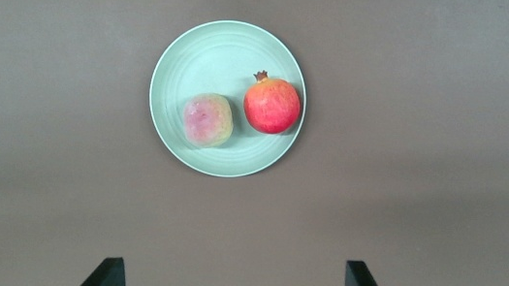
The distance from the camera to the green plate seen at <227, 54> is 55.2 cm.
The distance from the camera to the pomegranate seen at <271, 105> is 49.2 cm.
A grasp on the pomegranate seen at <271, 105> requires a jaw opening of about 8.0 cm.
